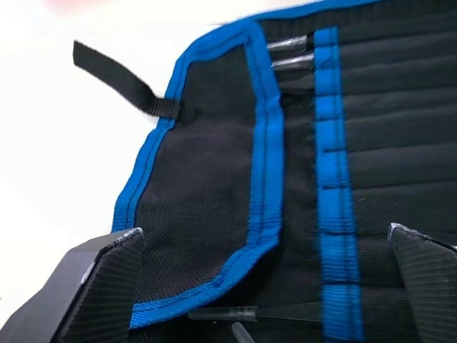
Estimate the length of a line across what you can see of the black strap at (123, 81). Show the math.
Actual span ≈ 1.5 cm
Opposite edges: (118, 92), (130, 71)
Span in the image = √((130 − 118)² + (92 − 71)²) = 24 px
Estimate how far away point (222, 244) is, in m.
0.124
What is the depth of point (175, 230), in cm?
13.0
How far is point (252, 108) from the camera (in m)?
0.166
